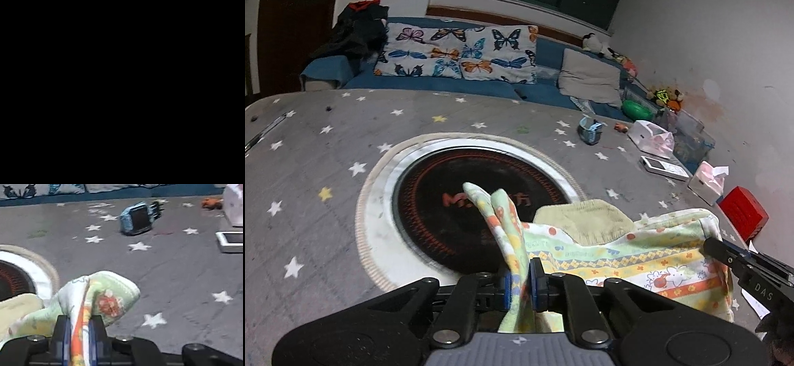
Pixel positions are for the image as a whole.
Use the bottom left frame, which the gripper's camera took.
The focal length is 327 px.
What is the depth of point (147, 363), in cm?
8.1
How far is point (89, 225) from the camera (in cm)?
55.7
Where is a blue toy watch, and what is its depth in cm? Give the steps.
Pixel: (137, 217)
Edges: (138, 203), (142, 233)
Span in pixels = √((142 − 138)² + (233 − 203)²) = 30 px
Physical span ≈ 4.9 cm
Depth = focal length × physical span / span in pixels = 327 × 4.9 / 30 = 53.4 cm
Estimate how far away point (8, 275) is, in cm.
43.1
